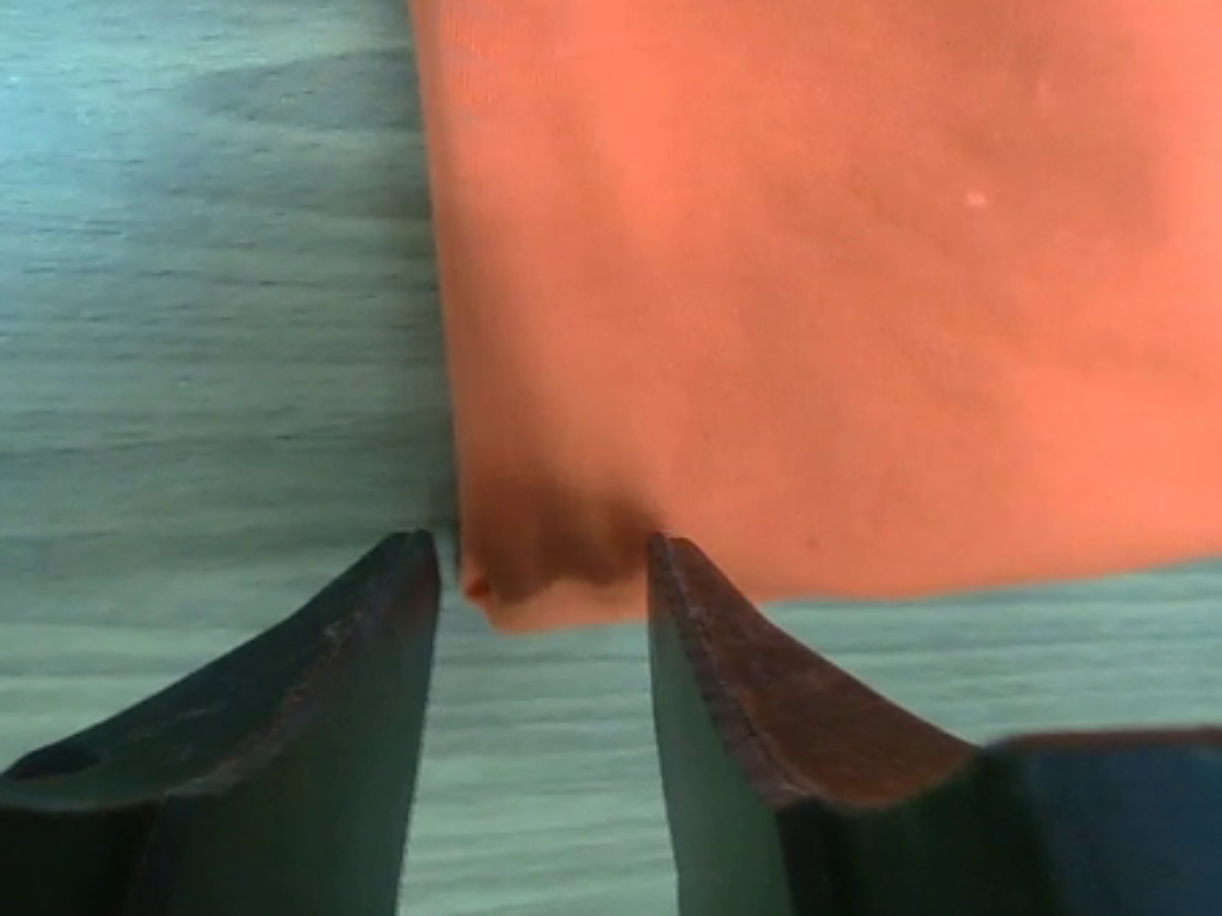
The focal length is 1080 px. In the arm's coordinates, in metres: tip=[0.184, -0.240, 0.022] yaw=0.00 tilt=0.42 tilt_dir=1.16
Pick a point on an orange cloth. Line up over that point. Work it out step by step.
Orange cloth: at (944, 147)
Going straight down, the gripper lands at: (532, 530)
Offset right in the picture ≈ 0.055 m
Offset up in the picture ≈ 0.052 m
Picture right, in the arm's axes = (cos(yaw), sin(yaw)) = (cos(0.00), sin(0.00)) = (1.000, 0.000)
Picture up, in the arm's axes = (-sin(yaw), cos(yaw)) = (0.000, 1.000)
Move = offset right * picture right + offset up * picture up = 0.055 * (1.000, 0.000) + 0.052 * (0.000, 1.000) = (0.055, 0.052) m
Target = tip + move = (0.184, -0.240) + (0.055, 0.052) = (0.239, -0.188) m
Distance to move = sqrt(0.055^2 + 0.052^2) = 0.076 m
Already lined up (within 0.02 m)? 0.076 >= 0.02, so no
